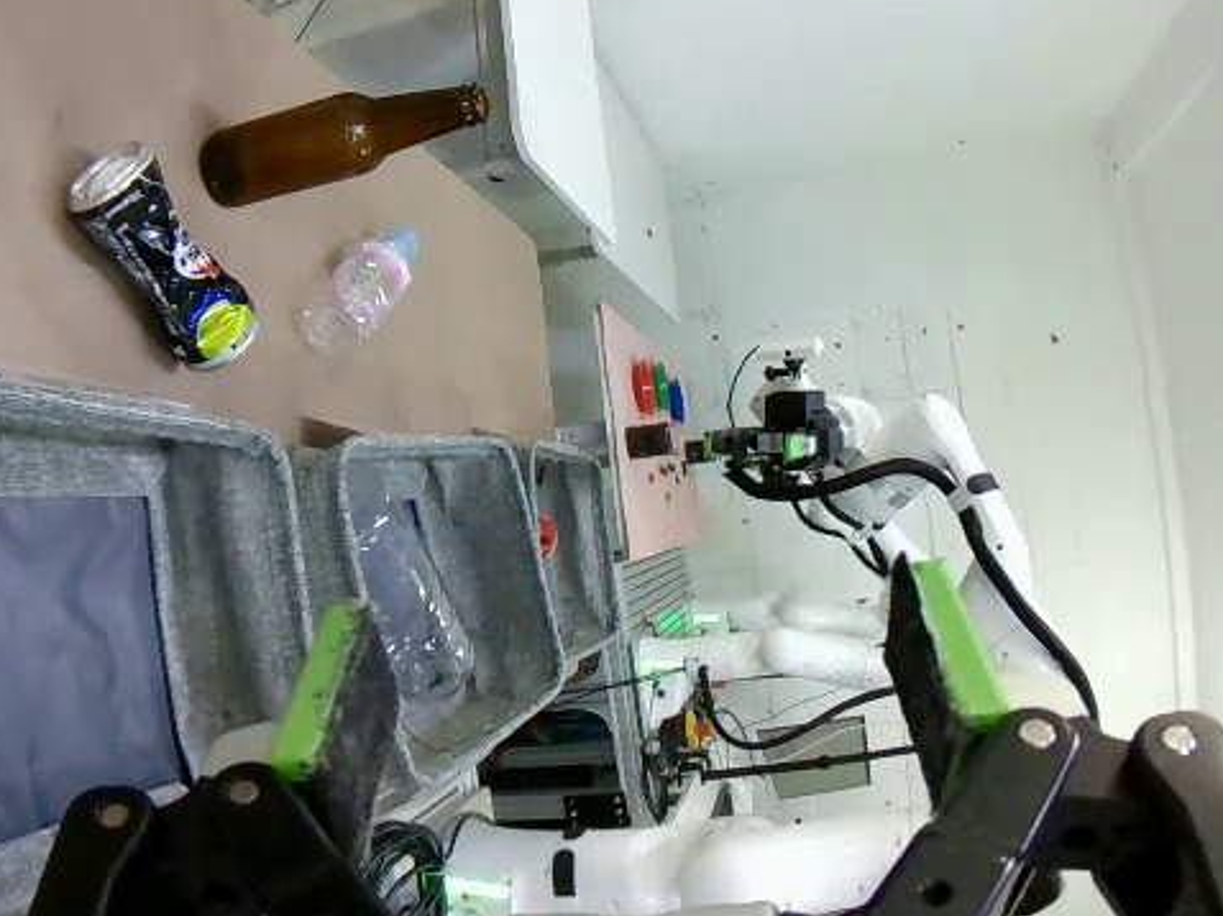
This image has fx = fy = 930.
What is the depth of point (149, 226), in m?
0.437
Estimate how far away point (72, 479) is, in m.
0.405
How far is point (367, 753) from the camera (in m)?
0.116
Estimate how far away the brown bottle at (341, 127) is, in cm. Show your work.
True size ≈ 4.9 cm
Edges: (334, 98), (354, 175)
Size in pixels = √((354 - 334)² + (175 - 98)²) = 80 px
Depth = focal length · true size / size in pixels = 930 · 4.9 / 80 = 57.0 cm
